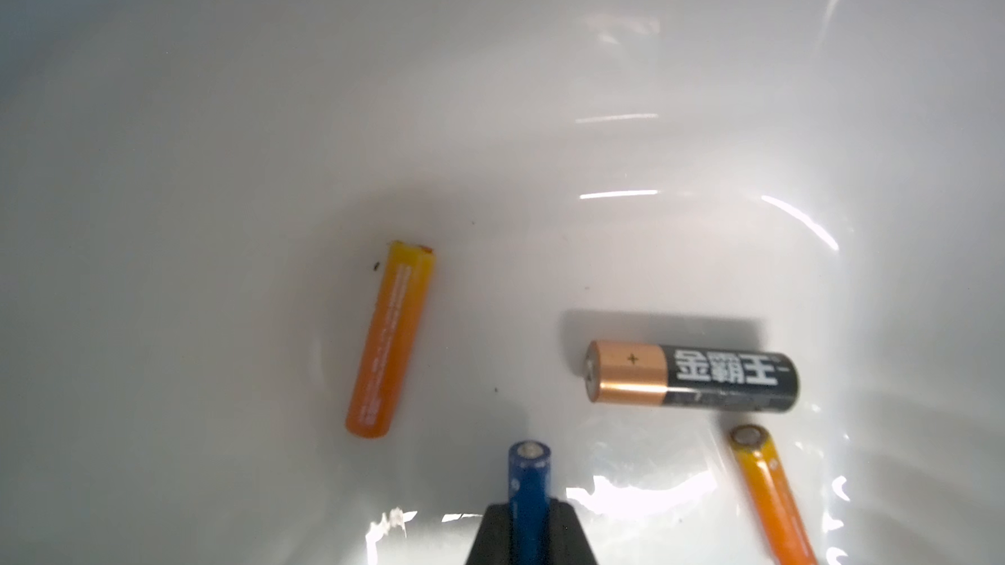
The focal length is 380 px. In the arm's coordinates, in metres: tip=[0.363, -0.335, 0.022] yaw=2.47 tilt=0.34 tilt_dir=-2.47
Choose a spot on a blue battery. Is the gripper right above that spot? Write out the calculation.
Blue battery: at (530, 456)
Where the gripper would land: (529, 507)
Error right in the image ≈ 0.000 m
Error up in the image ≈ 0.016 m
Image right, in the arm's axes = (cos(yaw), sin(yaw)) = (cos(2.47), sin(2.47)) = (-0.783, 0.622)
Image up, in the arm's axes = (-sin(yaw), cos(yaw)) = (-0.622, -0.783)
Move = error right × image right + error up × image up = 0.000 × (-0.783, 0.622) + 0.016 × (-0.622, -0.783) = (-0.010, -0.013) m
Goal = tip + move = (0.363, -0.335) + (-0.010, -0.013) = (0.353, -0.348) m
Distance to move = √((-0.010)² + (-0.013)²) = 0.016 m
Lined up (within 0.02 m)? 0.016 < 0.02, so yes
